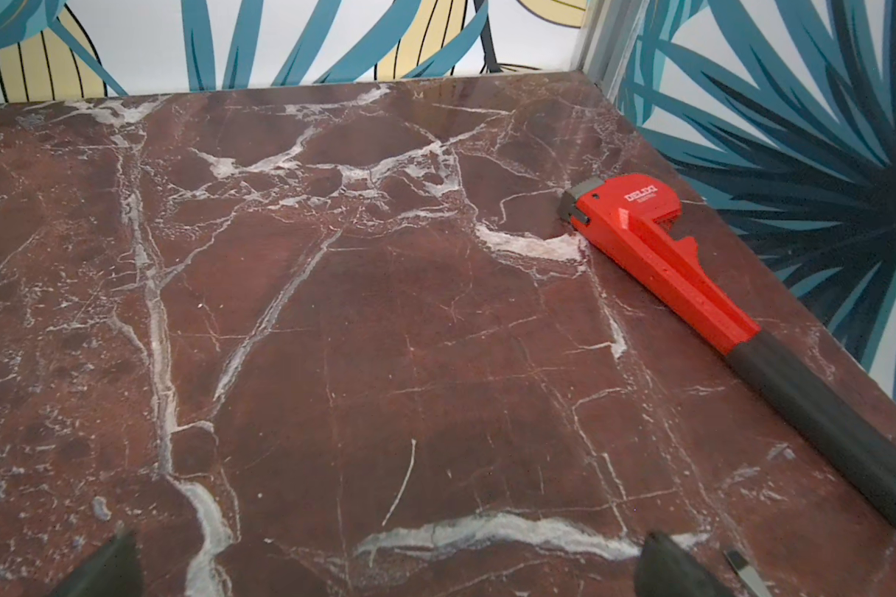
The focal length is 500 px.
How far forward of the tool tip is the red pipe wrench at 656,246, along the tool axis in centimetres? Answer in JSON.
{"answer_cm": 18.6}
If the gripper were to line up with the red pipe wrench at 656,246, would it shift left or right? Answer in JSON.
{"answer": "right"}
